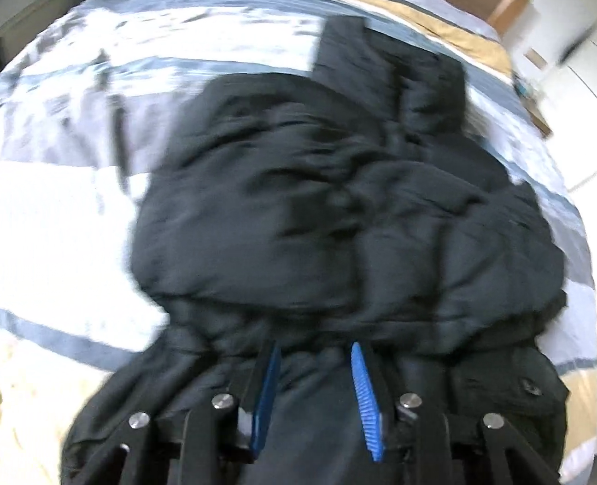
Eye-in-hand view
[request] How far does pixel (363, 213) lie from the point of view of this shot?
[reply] 19.1 cm, roughly.
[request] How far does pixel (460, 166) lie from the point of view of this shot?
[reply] 32.4 cm, roughly.
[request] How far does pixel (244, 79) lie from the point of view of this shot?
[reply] 24.8 cm, roughly.
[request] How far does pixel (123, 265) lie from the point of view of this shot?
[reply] 22.5 cm, roughly.
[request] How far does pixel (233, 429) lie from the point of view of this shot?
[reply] 6.3 cm, roughly.
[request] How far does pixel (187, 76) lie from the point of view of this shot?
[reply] 35.8 cm, roughly.
